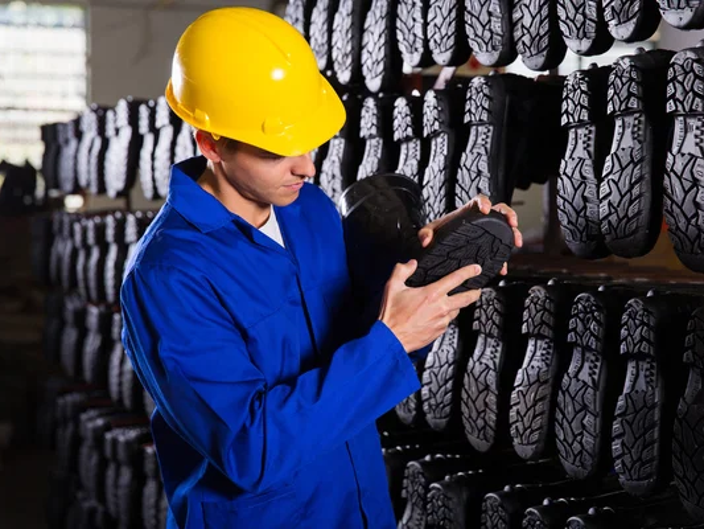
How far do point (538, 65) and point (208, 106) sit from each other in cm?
91

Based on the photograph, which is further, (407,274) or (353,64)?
(353,64)

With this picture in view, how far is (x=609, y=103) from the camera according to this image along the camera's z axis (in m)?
1.86

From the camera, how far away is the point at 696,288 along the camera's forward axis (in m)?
2.02

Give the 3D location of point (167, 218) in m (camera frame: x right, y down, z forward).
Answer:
(-0.31, -0.08, 1.56)

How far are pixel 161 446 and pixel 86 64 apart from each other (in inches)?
345

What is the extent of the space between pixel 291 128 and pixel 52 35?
904cm

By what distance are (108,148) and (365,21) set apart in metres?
2.06

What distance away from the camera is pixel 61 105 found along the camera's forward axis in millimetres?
9865

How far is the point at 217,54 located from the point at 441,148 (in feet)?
2.99

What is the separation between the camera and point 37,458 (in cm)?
608

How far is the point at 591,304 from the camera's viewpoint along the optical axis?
193 cm

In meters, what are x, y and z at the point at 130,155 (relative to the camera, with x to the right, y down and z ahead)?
(-0.98, -0.48, 4.16)

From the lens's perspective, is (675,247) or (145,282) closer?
(145,282)

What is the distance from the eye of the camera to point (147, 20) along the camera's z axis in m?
9.80

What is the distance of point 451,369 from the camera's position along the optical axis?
2341mm

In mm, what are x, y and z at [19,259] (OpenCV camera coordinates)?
(-2431, -34, 6884)

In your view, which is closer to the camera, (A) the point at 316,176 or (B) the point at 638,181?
(B) the point at 638,181

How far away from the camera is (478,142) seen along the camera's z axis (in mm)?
2186

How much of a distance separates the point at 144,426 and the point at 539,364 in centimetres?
244

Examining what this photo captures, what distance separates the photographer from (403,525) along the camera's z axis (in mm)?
2472

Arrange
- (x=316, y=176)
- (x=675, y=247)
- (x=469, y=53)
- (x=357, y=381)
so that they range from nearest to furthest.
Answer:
(x=357, y=381), (x=675, y=247), (x=469, y=53), (x=316, y=176)

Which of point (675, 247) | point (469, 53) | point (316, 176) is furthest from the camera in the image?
point (316, 176)
